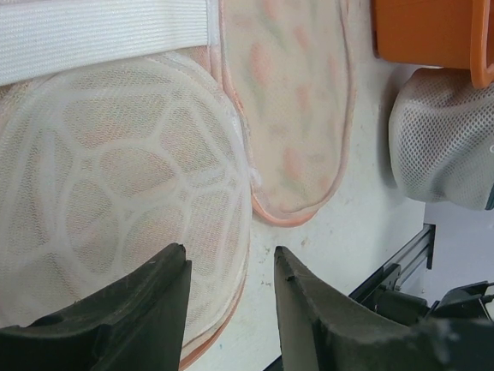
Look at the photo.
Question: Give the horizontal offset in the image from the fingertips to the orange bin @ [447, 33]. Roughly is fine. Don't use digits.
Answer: seven inches to the right

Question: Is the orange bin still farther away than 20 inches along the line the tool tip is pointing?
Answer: nope

